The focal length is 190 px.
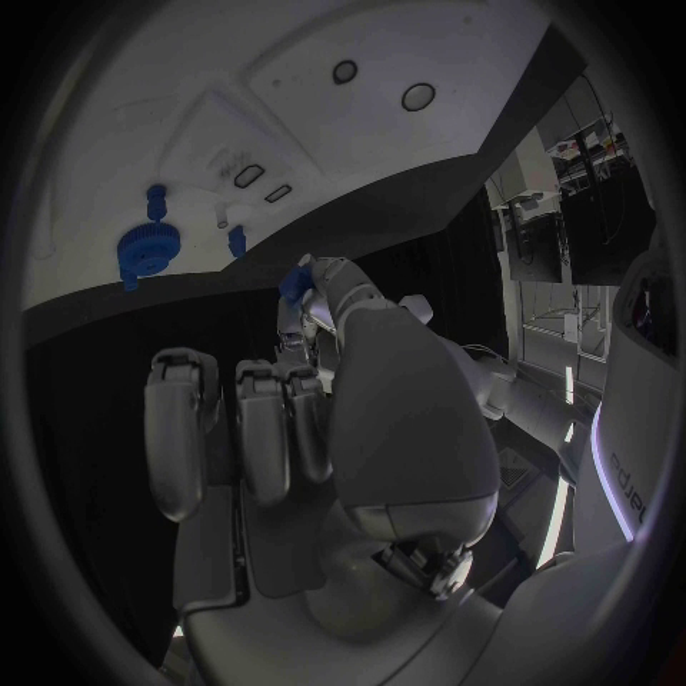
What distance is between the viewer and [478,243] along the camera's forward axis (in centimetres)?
107.6

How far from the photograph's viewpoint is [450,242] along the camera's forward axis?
1.141 metres

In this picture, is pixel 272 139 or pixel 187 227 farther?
pixel 187 227

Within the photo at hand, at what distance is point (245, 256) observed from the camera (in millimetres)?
278

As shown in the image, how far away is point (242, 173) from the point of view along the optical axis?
0.102 metres

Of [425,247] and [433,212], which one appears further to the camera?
[425,247]

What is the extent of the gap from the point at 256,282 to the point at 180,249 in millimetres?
334

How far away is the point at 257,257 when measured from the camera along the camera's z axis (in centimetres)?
31.0

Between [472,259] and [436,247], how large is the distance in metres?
0.272

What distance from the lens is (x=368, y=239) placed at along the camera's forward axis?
0.440 metres

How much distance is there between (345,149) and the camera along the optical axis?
0.115m

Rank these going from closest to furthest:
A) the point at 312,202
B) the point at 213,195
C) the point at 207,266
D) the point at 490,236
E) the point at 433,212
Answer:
the point at 213,195 → the point at 312,202 → the point at 207,266 → the point at 433,212 → the point at 490,236

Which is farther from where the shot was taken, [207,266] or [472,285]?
[472,285]

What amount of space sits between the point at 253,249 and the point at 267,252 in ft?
0.134

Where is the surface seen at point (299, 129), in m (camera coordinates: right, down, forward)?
(-0.023, -0.101, 0.085)

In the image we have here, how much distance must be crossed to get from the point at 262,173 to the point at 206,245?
123 millimetres

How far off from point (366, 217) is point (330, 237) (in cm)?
8.4

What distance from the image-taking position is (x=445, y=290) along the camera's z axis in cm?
119.5

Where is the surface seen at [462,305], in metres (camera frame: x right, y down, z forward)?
(0.863, -0.209, 1.165)

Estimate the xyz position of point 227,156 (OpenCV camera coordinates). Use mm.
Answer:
(-66, -89, 82)

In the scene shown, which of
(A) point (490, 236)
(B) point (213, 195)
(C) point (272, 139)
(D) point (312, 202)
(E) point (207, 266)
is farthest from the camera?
(A) point (490, 236)

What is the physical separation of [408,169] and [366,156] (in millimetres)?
69

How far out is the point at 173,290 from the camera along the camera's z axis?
0.258m
